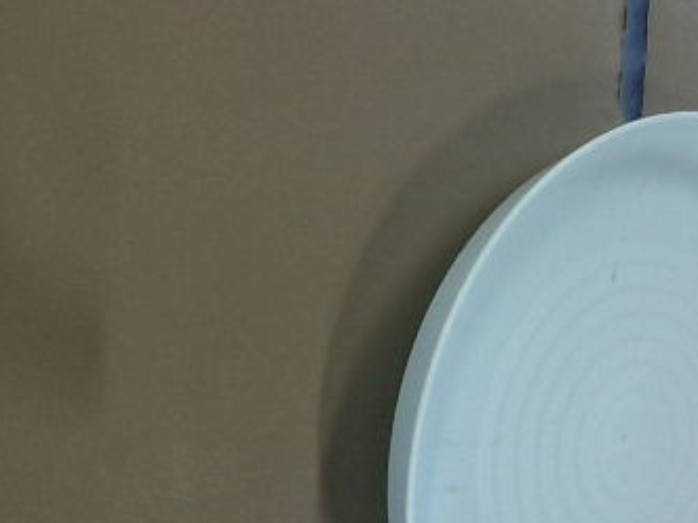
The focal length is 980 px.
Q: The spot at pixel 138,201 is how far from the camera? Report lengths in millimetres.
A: 208mm.
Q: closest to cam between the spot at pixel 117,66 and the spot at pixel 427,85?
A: The spot at pixel 117,66.
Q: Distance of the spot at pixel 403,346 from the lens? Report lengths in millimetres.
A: 250mm.
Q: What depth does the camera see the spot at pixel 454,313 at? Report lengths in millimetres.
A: 237mm.
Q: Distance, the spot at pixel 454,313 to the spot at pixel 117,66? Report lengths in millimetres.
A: 97mm.
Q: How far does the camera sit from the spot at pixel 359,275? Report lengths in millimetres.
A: 241mm.
